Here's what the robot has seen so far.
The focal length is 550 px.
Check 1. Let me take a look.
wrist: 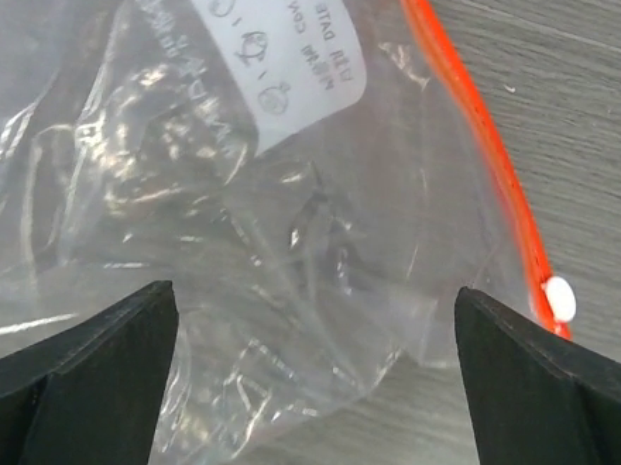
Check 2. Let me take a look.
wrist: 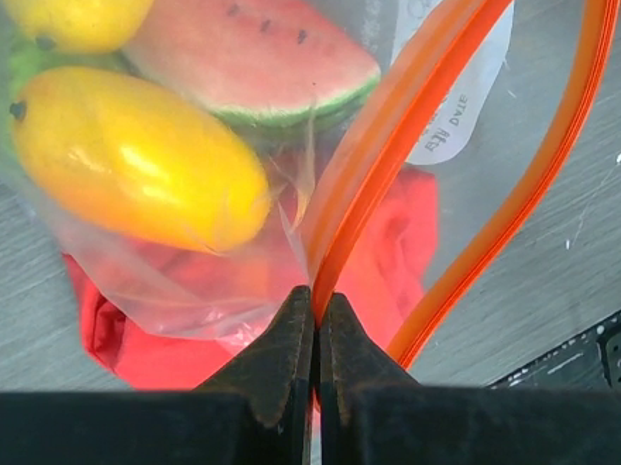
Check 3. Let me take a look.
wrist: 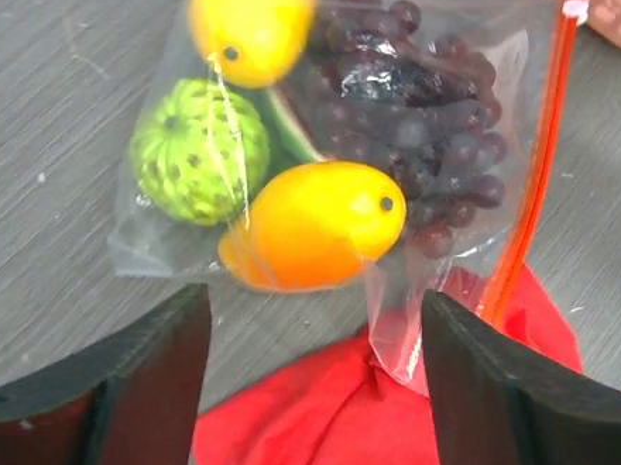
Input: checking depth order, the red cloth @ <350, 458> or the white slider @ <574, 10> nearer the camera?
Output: the red cloth
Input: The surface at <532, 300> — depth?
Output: about 302 mm
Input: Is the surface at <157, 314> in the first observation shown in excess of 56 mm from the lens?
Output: yes
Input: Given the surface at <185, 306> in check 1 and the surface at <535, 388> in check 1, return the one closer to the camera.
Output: the surface at <535, 388> in check 1
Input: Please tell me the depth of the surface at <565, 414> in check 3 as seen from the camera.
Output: about 64 mm
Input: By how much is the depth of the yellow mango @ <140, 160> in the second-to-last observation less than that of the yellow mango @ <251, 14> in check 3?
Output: 59 mm
